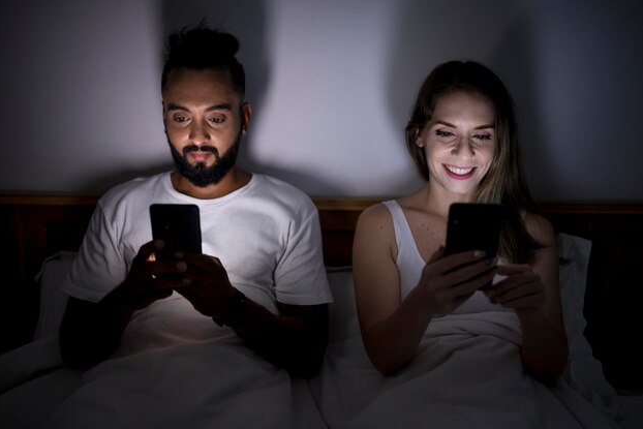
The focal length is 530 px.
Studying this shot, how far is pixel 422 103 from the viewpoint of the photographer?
141 cm

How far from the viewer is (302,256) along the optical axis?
1393 mm

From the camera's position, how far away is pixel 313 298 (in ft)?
4.47

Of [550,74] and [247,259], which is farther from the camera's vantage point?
[550,74]

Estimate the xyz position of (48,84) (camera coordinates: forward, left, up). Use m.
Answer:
(1.70, 0.88, 0.42)

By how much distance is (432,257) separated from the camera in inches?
41.5

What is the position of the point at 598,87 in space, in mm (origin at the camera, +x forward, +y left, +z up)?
(1718, -895, 412)

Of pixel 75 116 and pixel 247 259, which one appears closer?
pixel 247 259

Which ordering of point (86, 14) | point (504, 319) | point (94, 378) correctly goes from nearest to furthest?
point (94, 378) < point (504, 319) < point (86, 14)

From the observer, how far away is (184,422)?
3.46ft

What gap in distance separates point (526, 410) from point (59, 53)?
1659mm

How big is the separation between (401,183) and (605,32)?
2.63 ft

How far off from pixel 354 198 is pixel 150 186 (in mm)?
643

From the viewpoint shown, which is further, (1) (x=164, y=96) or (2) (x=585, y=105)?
(2) (x=585, y=105)

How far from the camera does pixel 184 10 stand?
1.65 m

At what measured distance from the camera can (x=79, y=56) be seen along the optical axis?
1679 millimetres

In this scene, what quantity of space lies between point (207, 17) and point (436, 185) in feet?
2.89

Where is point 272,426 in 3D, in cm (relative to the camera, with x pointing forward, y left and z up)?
(107, 10, -43)

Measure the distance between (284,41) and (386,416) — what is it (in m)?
1.14

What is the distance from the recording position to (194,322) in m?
1.33

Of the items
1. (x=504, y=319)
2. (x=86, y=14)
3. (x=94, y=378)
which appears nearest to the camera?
(x=94, y=378)

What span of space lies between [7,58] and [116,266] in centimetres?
84

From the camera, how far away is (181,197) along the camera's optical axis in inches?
55.8
